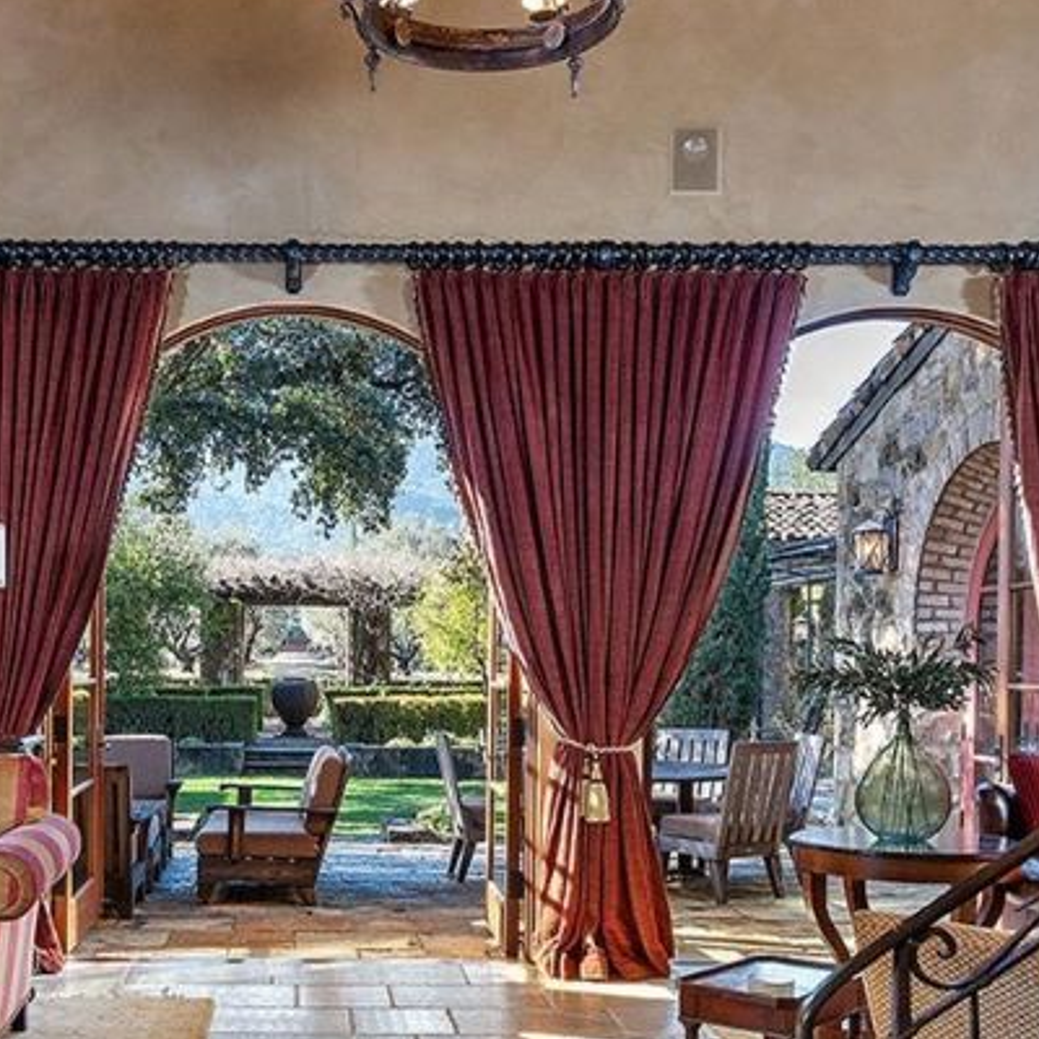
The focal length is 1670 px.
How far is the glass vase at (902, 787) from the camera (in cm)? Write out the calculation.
Edges: (870, 755), (941, 831)
True span ≈ 29.9 cm
Span in pixels = √((941 − 870)² + (831 − 755)²) = 104 px
Distance = focal length × true span ÷ span in pixels = 1670 × 29.9 ÷ 104 = 480.1 cm
